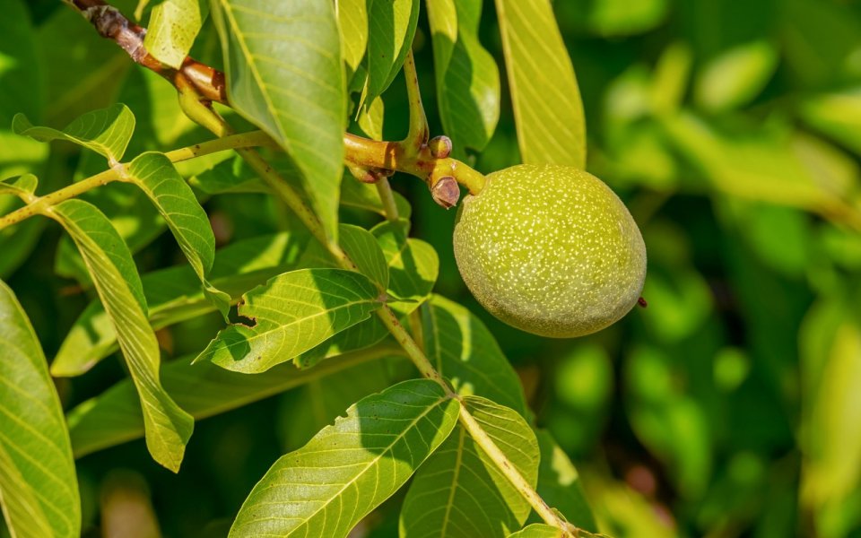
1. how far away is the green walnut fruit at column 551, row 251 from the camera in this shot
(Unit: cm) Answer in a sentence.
Relative to the camera, the green walnut fruit at column 551, row 251 sits at a depth of 35 centimetres.
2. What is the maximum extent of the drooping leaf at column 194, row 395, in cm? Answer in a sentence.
The estimate for the length of the drooping leaf at column 194, row 395 is 10 centimetres.
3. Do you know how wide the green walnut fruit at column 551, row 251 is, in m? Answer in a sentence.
From the image, the width of the green walnut fruit at column 551, row 251 is estimated at 0.04 metres.
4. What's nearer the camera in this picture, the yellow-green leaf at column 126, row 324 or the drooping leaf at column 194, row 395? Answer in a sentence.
Between the yellow-green leaf at column 126, row 324 and the drooping leaf at column 194, row 395, the one that comes first in depth is the yellow-green leaf.
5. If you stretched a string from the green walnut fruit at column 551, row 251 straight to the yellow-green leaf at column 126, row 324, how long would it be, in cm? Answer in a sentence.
Going straight from the green walnut fruit at column 551, row 251 to the yellow-green leaf at column 126, row 324 covers 10 centimetres.
